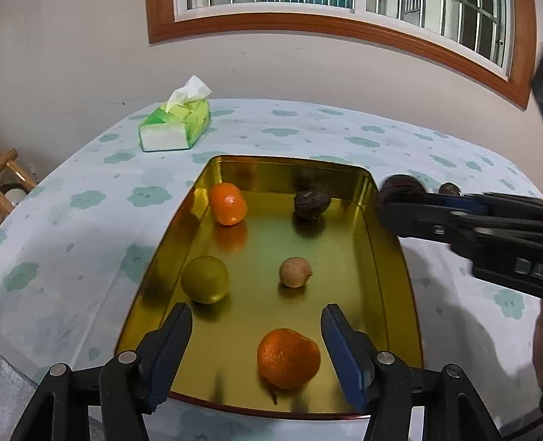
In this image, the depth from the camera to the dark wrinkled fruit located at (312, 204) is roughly 24.9 centimeters.
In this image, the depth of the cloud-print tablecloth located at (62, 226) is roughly 24.8 centimeters.
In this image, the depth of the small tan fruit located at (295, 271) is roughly 18.9 centimeters.
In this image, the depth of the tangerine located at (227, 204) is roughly 23.1 centimeters.
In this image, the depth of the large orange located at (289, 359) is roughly 12.4 centimeters.
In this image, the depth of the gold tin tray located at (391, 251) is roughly 18.6 centimeters.
